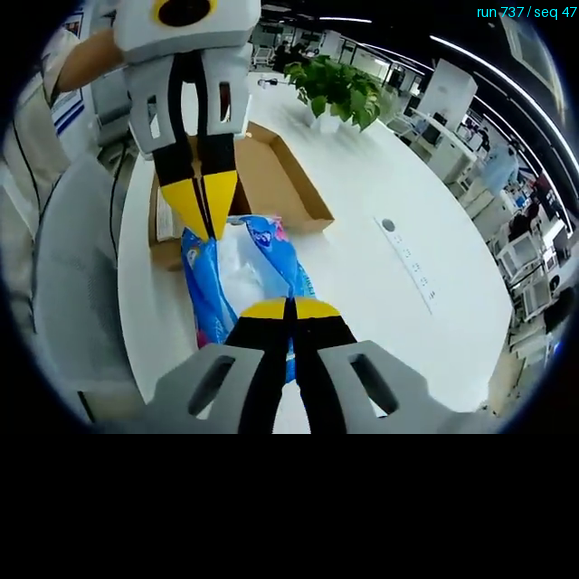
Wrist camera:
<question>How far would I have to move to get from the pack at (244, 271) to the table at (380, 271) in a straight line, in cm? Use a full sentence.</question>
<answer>The distance of the pack at (244, 271) from the table at (380, 271) is about 31.3 cm.</answer>
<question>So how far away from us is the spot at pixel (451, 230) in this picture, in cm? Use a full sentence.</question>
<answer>The depth of the spot at pixel (451, 230) is 48.6 cm.</answer>
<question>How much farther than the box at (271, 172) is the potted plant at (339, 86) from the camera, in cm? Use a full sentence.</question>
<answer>Along the optical axis, the potted plant at (339, 86) is offset behind the box at (271, 172) by 8.9 cm.</answer>
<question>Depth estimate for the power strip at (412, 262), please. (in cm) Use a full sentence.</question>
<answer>From where the picture was taken, the power strip at (412, 262) is about 37.1 cm away.</answer>
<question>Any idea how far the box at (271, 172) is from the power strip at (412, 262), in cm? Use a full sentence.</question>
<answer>The box at (271, 172) and the power strip at (412, 262) are 38.4 cm apart.</answer>
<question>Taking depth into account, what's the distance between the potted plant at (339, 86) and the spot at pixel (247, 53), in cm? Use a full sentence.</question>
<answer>The actual distance between the potted plant at (339, 86) and the spot at pixel (247, 53) is close to 53.9 cm.</answer>
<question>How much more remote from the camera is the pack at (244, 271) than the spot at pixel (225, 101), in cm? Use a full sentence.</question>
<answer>Behind the spot at pixel (225, 101), at a greater camera distance, sits the pack at (244, 271), by 3.2 cm.</answer>
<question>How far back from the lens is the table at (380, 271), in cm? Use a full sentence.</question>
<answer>From the viewpoint of this photo, the table at (380, 271) is 34.4 cm away.</answer>
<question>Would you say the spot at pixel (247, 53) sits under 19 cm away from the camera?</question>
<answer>Yes.</answer>
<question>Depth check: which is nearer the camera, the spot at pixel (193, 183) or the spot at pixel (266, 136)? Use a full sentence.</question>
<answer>Of the spot at pixel (266, 136) and the spot at pixel (193, 183), the one nearer the lens is the spot at pixel (193, 183).</answer>
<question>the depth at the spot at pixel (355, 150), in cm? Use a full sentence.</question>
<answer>Along the camera's viewing axis, the spot at pixel (355, 150) is 64.1 cm out.</answer>
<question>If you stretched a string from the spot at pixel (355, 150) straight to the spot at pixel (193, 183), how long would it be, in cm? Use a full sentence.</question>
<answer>The distance of the spot at pixel (355, 150) from the spot at pixel (193, 183) is about 65.2 cm.</answer>
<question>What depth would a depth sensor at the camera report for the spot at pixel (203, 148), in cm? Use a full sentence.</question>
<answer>The spot at pixel (203, 148) lies at roughly 9.7 cm from the camera.</answer>
